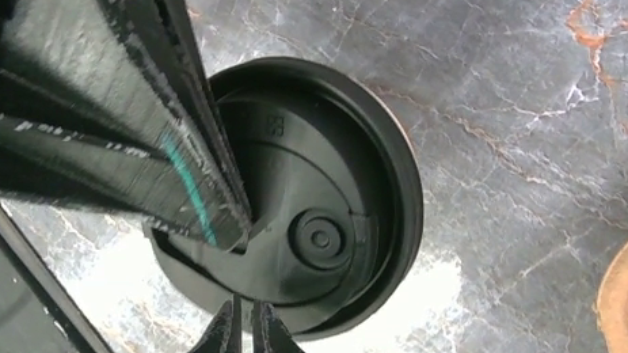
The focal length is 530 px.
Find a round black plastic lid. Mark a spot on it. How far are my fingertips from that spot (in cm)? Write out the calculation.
Where the fingertips would meet: at (247, 313), depth ≈ 14.9 cm
Round black plastic lid: at (331, 177), depth ≈ 13.7 cm
Ahead = object depth − fingertip depth = 13.7 − 14.9 = -1.2 cm
Right of the fingertips ≈ 2.2 cm
Down from the fingertips ≈ -3.7 cm
Total distance = √(ahead² + right² + down²) = √((-1.2)² + 2.2² + (-3.7)²) = 4.5 cm
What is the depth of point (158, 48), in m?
0.10
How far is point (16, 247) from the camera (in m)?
0.35
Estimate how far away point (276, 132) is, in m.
0.14
